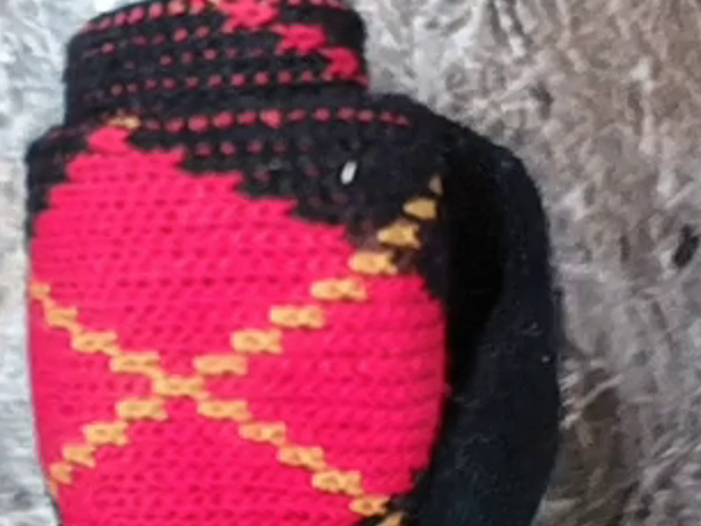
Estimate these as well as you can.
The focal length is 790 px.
Query: What's the depth of the spot at pixel (145, 517) in this frame?
A. 5.5 centimeters
B. 3.0 centimeters
Result: A. 5.5 centimeters
Query: How much further from the camera does the spot at pixel (14, 354) appear to be than the spot at pixel (37, 315)?
A. 3.7 centimeters
B. 7.9 centimeters
Result: A. 3.7 centimeters
Query: I want to know how far the spot at pixel (171, 235) is from the camera.
A. 5.4 centimeters
B. 13.8 centimeters
C. 8.6 centimeters
Result: A. 5.4 centimeters
Query: Which object has the greater depth, the spot at pixel (318, 217) or the spot at pixel (511, 297)?
A. the spot at pixel (511, 297)
B. the spot at pixel (318, 217)
Result: A. the spot at pixel (511, 297)
Query: Distance between the spot at pixel (37, 315) and the spot at pixel (145, 517) please
(in centimeters)
Result: 1.8 centimeters.
Query: i need the depth for the spot at pixel (658, 187)
A. 2.6 centimeters
B. 4.9 centimeters
C. 9.0 centimeters
Result: C. 9.0 centimeters
